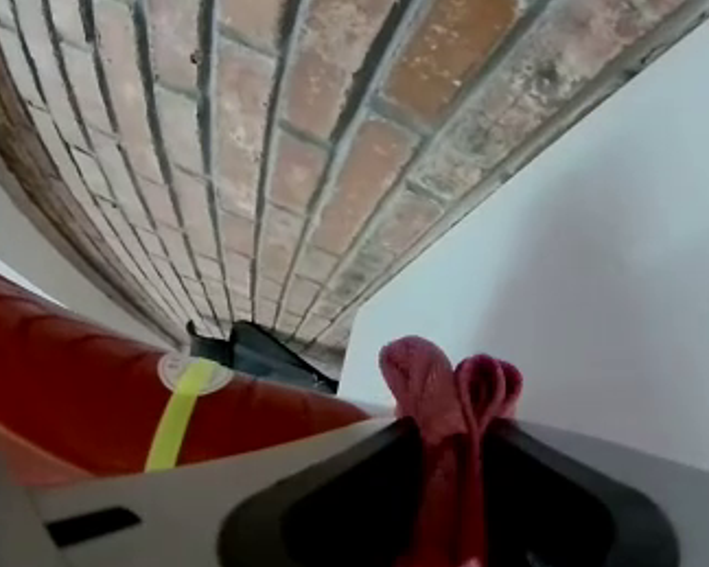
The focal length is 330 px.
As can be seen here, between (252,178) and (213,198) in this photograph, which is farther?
(213,198)

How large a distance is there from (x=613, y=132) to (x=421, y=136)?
0.135 meters

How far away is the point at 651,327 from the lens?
0.101m

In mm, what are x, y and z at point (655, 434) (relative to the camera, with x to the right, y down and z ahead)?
(112, 64, 89)

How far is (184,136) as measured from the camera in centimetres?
30.9

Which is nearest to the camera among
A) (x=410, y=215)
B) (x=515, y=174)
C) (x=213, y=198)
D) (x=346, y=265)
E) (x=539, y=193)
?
(x=539, y=193)

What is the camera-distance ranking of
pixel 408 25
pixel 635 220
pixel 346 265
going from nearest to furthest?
pixel 635 220, pixel 408 25, pixel 346 265

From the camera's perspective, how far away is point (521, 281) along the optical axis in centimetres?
19.6

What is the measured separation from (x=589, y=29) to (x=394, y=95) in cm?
12.9

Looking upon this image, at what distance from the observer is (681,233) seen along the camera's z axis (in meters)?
0.093

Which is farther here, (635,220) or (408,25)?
(408,25)

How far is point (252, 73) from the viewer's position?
221 mm

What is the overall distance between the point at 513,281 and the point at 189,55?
0.291 meters

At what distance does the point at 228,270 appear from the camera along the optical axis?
61.6cm

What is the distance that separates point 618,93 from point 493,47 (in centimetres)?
8.2

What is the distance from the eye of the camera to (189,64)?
22.7 cm

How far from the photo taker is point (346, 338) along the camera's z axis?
2.831 feet

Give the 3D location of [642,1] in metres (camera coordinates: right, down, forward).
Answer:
(0.132, -0.144, 0.089)

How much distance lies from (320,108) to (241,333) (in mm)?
854

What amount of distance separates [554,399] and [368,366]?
0.323 meters

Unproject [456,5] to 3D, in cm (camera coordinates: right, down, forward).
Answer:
(4.5, -14.8, 13.7)

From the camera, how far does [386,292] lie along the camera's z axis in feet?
1.558

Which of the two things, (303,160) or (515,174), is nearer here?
(515,174)
